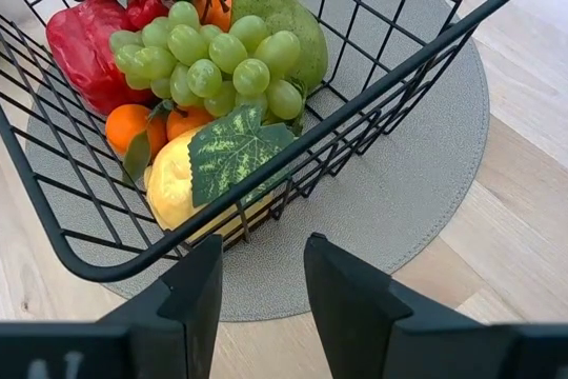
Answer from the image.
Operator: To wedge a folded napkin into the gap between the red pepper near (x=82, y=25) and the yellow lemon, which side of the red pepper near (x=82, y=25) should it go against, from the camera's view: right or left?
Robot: right
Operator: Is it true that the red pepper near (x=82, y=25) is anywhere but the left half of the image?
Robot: no
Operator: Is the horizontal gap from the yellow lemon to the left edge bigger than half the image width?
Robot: no
